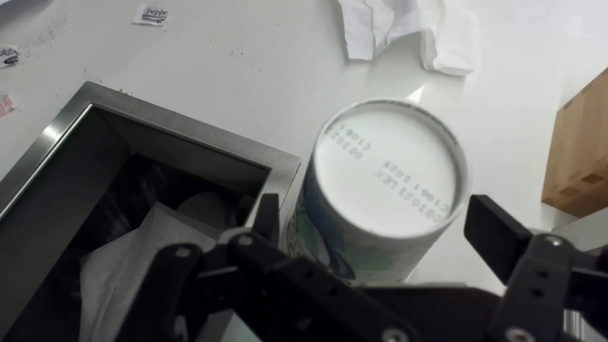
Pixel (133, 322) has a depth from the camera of 8cm.
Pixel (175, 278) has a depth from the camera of 10cm.
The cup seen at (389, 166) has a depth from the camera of 13cm.
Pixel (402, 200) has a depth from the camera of 12cm.
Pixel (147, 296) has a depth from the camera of 9cm.
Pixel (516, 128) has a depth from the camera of 28cm.
